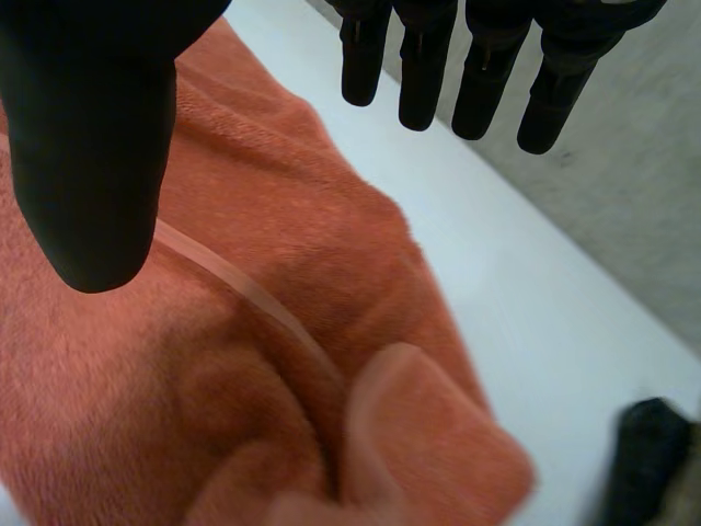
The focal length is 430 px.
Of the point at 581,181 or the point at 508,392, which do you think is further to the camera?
the point at 581,181

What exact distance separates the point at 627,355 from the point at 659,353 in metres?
0.085

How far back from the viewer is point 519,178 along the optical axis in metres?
0.609

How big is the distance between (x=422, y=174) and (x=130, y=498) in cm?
41.0

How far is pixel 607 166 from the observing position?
541 millimetres

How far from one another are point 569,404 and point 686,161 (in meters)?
0.350

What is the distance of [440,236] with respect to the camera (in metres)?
0.414

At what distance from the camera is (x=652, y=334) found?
52.0cm

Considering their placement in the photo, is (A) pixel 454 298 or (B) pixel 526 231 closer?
(A) pixel 454 298

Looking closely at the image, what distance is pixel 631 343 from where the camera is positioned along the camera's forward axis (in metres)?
0.473

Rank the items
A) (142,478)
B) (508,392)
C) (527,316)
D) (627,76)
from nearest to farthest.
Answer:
(142,478) < (508,392) < (527,316) < (627,76)

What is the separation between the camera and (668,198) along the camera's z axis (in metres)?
0.514

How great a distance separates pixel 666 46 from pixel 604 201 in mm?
181

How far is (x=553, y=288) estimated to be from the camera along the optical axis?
1.516 ft

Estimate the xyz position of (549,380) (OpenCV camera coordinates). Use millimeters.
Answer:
(163, 98, 346)

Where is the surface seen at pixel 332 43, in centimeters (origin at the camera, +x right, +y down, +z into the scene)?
(-2.2, -32.5, 64.6)

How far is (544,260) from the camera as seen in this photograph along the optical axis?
50.3cm

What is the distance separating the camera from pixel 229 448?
0.190m

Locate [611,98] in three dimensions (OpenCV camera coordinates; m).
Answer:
(0.320, -0.195, 0.517)

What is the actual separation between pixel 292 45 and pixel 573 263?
0.454m

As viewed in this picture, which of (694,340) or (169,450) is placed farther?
(694,340)

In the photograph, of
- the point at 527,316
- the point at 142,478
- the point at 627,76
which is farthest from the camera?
the point at 627,76

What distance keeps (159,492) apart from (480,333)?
0.823ft
